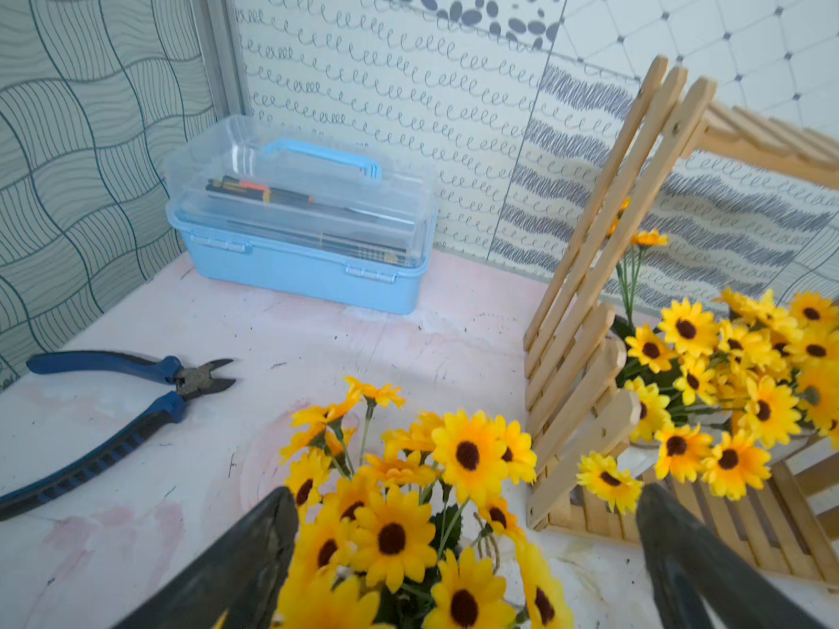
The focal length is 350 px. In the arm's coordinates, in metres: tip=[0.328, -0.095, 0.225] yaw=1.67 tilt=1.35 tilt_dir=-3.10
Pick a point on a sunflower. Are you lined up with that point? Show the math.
Sunflower: pixel (384, 538)
Spot straight below the gripper: (428, 583)
Gap right in the picture ≈ -0.020 m
Gap up in the picture ≈ 0.013 m
Picture right, in the arm's axes = (cos(yaw), sin(yaw)) = (cos(1.67), sin(1.67)) = (-0.099, 0.995)
Picture up, in the arm's axes = (-sin(yaw), cos(yaw)) = (-0.995, -0.099)
Move = gap right · picture right + gap up · picture up = -0.020 · (-0.099, 0.995) + 0.013 · (-0.995, -0.099) = (-0.011, -0.021) m
Target = tip + move = (0.328, -0.095) + (-0.011, -0.021) = (0.317, -0.116) m
Length of the move = √((-0.011)² + (-0.021)²) = 0.024 m
Lined up (within 0.02 m)? 0.024 ≥ 0.02, so no
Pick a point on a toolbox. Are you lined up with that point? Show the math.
Toolbox: pixel (297, 213)
Spot straight below the gripper: (428, 583)
Gap right in the picture ≈ -0.156 m
Gap up in the picture ≈ 0.295 m
Picture right, in the arm's axes = (cos(yaw), sin(yaw)) = (cos(1.67), sin(1.67)) = (-0.099, 0.995)
Picture up, in the arm's axes = (-sin(yaw), cos(yaw)) = (-0.995, -0.099)
Move = gap right · picture right + gap up · picture up = -0.156 · (-0.099, 0.995) + 0.295 · (-0.995, -0.099) = (-0.278, -0.184) m
Target = tip + move = (0.328, -0.095) + (-0.278, -0.184) = (0.050, -0.279) m
Length of the move = √((-0.278)² + (-0.184)²) = 0.333 m
Lined up (within 0.02 m)? 0.333 ≥ 0.02, so no
